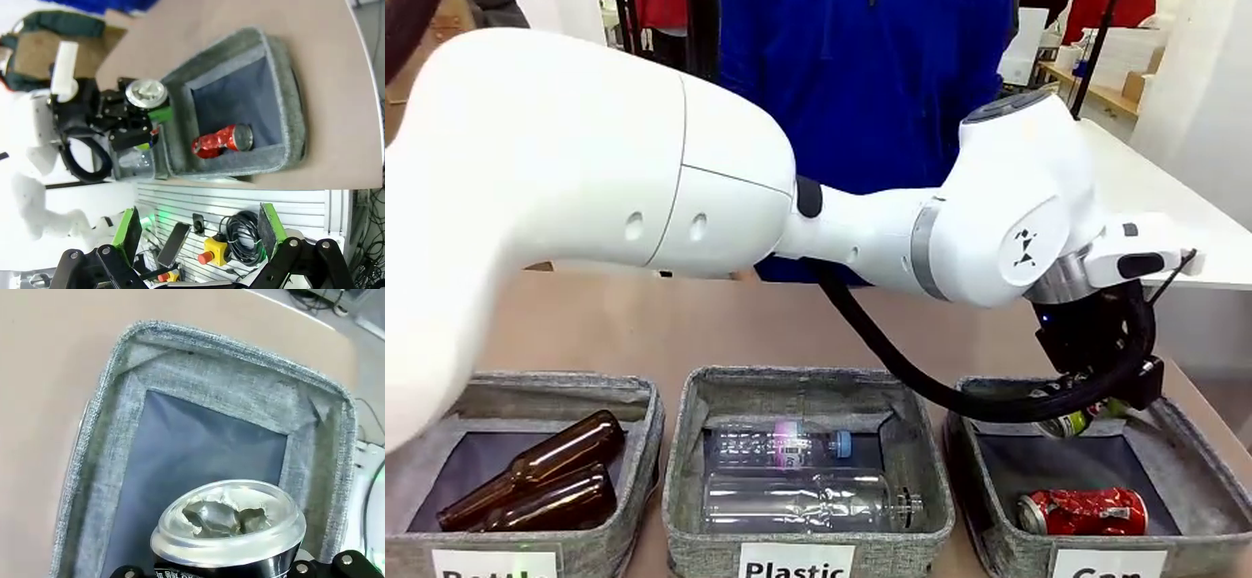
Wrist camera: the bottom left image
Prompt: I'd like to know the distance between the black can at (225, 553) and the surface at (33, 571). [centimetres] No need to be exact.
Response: 26

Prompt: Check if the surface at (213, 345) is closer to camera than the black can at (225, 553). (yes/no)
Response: no

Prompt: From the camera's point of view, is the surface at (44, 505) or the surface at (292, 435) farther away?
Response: surface at (292, 435)

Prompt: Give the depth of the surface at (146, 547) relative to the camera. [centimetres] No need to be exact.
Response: 27

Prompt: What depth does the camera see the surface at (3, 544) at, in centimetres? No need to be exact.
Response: 25

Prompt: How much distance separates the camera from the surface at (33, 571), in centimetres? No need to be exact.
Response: 25

